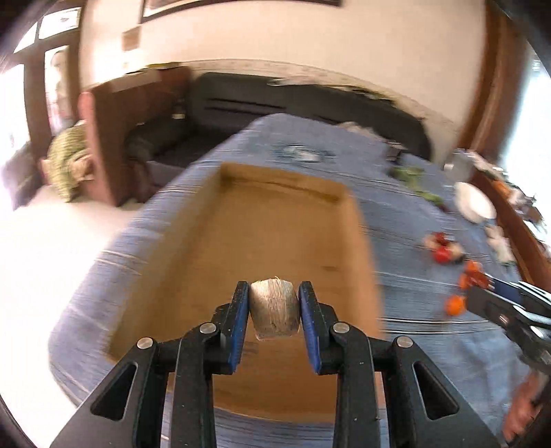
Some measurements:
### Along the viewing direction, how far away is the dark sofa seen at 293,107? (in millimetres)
1205 millimetres

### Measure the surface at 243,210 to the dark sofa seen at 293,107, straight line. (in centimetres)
121.8 centimetres

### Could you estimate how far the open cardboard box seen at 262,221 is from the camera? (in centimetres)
27.5 centimetres

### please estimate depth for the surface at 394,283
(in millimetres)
237 millimetres

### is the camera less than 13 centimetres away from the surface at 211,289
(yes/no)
No

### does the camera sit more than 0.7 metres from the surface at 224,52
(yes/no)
Yes

